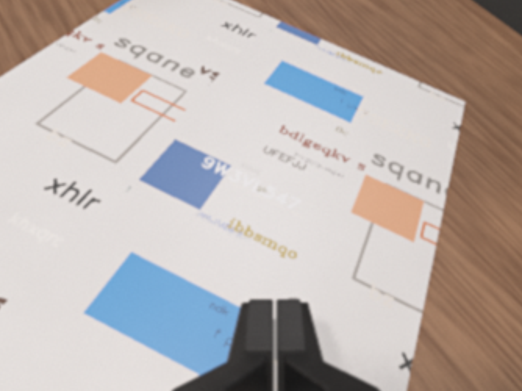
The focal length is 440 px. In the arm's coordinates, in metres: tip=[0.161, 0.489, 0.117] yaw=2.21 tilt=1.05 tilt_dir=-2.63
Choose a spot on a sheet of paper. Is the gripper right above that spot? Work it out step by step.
Sheet of paper: pixel (85, 268)
Spot straight below the gripper: (262, 350)
Gap right in the image ~ -0.064 m
Gap up in the image ~ 0.025 m
Image right, in the arm's axes = (cos(yaw), sin(yaw)) = (cos(2.21), sin(2.21)) = (-0.597, 0.803)
Image up, in the arm's axes = (-sin(yaw), cos(yaw)) = (-0.803, -0.597)
Move = gap right * image right + gap up * image up = -0.064 * (-0.597, 0.803) + 0.025 * (-0.803, -0.597) = (0.018, -0.066) m
New position = tip + move = (0.161, 0.489) + (0.018, -0.066) = (0.179, 0.423) m
Length of the move = sqrt(0.018**2 + (-0.066)**2) = 0.068 m
Lined up (within 0.02 m)? 0.068 >= 0.02, so no
